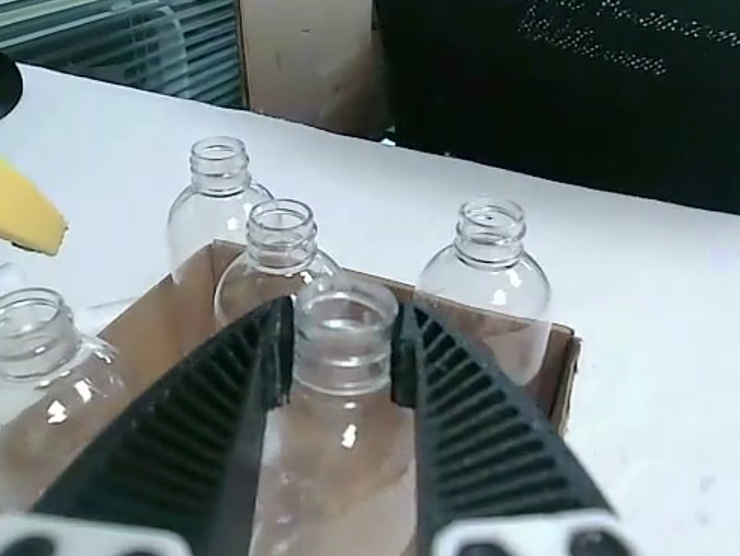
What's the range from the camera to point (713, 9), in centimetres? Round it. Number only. 45
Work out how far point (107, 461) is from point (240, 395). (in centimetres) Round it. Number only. 2
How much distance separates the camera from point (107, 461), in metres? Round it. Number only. 0.09
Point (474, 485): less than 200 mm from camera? yep
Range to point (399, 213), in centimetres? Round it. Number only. 47
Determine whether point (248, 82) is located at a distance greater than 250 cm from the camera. nope
